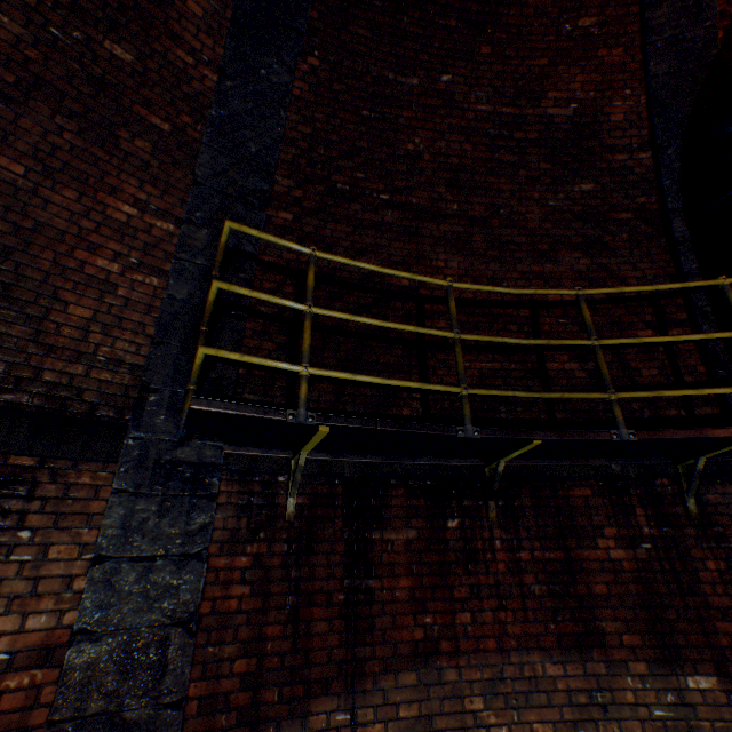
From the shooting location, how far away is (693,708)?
288cm

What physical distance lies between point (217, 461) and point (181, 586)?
0.83 metres

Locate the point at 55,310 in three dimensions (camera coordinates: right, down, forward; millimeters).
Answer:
(-2312, -413, 2725)

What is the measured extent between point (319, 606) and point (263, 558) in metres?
0.58

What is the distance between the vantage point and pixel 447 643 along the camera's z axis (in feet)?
9.77

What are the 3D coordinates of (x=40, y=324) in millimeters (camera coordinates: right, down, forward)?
(-2355, -302, 2648)

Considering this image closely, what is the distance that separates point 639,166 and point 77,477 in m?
6.36

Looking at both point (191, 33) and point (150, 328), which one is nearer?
point (150, 328)

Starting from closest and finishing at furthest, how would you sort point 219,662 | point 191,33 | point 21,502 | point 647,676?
point 21,502, point 219,662, point 647,676, point 191,33

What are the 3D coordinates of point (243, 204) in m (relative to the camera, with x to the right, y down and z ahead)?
(-1.17, -1.54, 3.49)

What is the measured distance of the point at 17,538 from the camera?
225 cm

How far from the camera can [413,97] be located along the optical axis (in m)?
4.31

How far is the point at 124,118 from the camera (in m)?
3.18

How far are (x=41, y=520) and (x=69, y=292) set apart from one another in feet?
5.38

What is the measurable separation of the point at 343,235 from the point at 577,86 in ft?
11.1

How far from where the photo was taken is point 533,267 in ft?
14.4

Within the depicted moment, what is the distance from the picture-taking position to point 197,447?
9.12 feet

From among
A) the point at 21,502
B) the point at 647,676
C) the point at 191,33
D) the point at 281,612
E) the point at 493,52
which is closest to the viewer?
the point at 21,502

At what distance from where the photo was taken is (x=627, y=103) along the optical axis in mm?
4328

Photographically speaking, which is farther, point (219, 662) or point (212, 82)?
point (212, 82)

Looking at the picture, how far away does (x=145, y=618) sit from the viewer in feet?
7.46

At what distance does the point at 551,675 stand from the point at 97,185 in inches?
215

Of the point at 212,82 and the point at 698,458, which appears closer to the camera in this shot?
the point at 698,458
